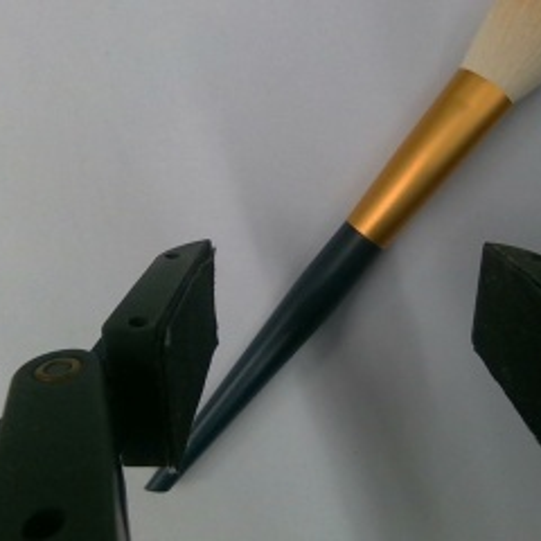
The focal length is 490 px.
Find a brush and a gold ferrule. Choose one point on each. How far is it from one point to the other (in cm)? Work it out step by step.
Brush: at (535, 32), depth ≈ 10.6 cm
Gold ferrule: at (472, 104), depth ≈ 11.4 cm
Gap across the image ≈ 1.7 cm
Depth gap = 11.4 − 10.6 = 0.8 cm
Straight-line distance = √(gap across the image² + depth gap²) = √(1.7² + 0.8²) = 1.9 cm
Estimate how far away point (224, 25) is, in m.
0.133
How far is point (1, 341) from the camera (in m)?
0.162
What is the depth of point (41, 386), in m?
0.064
